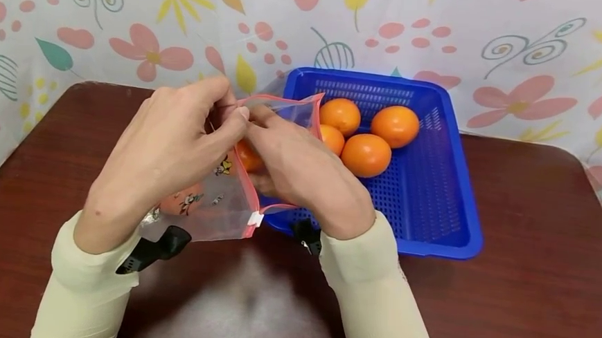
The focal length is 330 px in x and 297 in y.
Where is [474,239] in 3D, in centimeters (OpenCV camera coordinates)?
(19.9, 9.3, 41.0)

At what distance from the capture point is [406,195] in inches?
21.91

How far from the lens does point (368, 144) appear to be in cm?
53.8

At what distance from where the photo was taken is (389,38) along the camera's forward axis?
53.3cm

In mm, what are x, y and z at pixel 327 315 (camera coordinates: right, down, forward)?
(34, 216, 435)

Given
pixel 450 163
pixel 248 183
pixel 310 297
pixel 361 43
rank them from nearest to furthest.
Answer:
pixel 248 183, pixel 310 297, pixel 450 163, pixel 361 43

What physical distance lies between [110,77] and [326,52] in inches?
17.33

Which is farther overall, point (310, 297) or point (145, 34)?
point (145, 34)

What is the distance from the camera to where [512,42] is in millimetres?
501

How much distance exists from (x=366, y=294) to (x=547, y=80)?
0.477m

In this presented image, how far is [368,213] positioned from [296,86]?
33.6cm

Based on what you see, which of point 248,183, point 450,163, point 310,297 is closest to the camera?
point 248,183

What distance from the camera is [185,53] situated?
56.9cm

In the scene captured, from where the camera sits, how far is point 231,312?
0.412 m

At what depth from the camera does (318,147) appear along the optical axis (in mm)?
318

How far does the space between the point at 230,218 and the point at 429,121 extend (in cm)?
41.8

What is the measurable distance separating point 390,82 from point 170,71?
1.328ft

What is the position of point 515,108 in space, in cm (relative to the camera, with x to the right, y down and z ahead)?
(35.4, -11.1, 61.0)

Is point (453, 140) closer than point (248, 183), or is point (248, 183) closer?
point (248, 183)

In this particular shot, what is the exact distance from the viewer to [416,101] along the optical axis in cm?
60.3

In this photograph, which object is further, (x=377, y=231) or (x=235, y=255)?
(x=235, y=255)

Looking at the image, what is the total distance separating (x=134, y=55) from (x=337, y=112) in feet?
1.279

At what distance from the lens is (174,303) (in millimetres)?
404
